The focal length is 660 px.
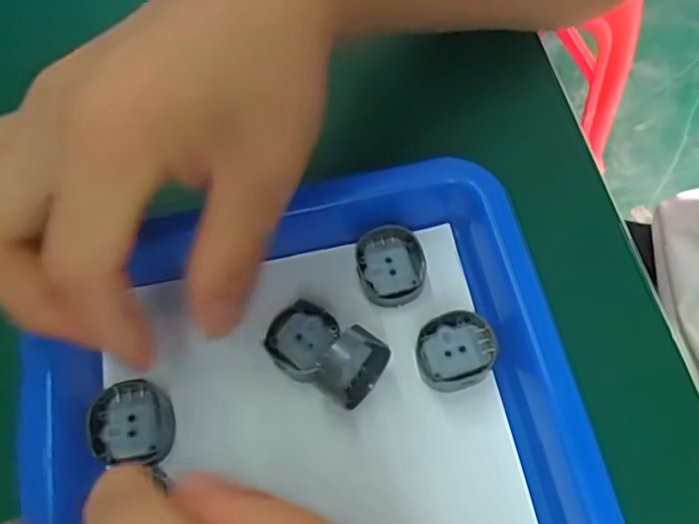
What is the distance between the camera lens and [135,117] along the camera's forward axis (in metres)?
0.168

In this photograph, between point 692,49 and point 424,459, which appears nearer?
point 424,459

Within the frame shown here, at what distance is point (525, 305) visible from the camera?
0.247 m

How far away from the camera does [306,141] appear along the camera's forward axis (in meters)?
0.197

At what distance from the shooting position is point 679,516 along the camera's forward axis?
28.6 cm

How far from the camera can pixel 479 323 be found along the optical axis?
9.22 inches

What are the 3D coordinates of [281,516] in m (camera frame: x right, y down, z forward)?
(-0.017, 0.062, 0.163)

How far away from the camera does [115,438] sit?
22.8 centimetres

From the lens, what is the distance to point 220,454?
0.228 meters

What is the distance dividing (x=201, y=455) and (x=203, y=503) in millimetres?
62

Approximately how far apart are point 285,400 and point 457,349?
0.063 m

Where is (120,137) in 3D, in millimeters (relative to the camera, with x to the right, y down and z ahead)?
(-56, -31, 167)

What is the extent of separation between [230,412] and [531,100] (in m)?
0.194

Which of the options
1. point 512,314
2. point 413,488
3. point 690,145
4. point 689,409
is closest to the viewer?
point 413,488

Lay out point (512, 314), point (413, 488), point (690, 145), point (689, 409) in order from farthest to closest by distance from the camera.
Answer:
1. point (690, 145)
2. point (689, 409)
3. point (512, 314)
4. point (413, 488)

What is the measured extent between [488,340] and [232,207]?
10.2 centimetres

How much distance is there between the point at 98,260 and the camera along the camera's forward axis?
17.7 centimetres

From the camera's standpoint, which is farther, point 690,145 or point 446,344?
point 690,145

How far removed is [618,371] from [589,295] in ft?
0.127

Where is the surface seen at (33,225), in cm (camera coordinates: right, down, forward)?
(-8.8, -1.0, 18.9)

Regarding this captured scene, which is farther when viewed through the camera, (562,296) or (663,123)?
(663,123)

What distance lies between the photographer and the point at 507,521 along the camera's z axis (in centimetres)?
21.6
